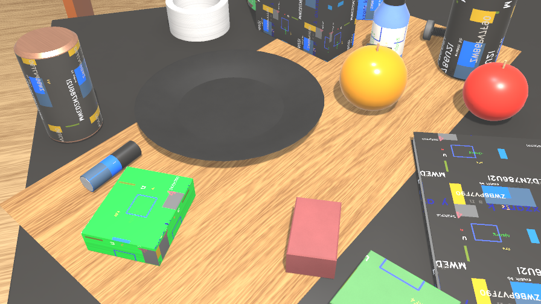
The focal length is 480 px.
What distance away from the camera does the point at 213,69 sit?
2.238ft

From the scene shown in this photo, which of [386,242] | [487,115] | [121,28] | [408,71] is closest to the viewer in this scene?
[386,242]

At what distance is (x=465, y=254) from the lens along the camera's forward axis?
440mm

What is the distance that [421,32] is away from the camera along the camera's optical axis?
0.777m

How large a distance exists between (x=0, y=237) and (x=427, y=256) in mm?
1227

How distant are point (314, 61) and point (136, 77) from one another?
10.13 inches

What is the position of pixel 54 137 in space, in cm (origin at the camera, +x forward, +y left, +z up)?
(57.7, 25.8, 1.7)

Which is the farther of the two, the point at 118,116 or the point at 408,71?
the point at 408,71

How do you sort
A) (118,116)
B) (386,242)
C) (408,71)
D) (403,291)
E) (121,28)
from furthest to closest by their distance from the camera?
(121,28), (408,71), (118,116), (386,242), (403,291)

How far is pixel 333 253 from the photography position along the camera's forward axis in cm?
42.3

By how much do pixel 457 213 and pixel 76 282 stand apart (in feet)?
1.198

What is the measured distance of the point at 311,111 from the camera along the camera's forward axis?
597mm

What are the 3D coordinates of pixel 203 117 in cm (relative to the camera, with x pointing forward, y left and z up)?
(60.9, 8.5, 4.3)

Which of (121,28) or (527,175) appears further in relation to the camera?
(121,28)

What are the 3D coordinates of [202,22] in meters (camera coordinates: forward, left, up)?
(0.741, 0.104, 0.199)

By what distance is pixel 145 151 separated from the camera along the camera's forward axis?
56.9cm

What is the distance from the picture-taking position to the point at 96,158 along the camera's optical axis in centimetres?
55.9

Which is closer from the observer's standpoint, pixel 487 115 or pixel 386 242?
pixel 386 242

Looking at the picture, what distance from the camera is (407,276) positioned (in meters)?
0.403

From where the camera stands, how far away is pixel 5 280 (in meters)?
1.205

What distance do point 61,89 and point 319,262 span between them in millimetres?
334

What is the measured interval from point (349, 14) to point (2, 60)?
1779 mm

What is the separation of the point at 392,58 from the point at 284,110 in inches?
5.76
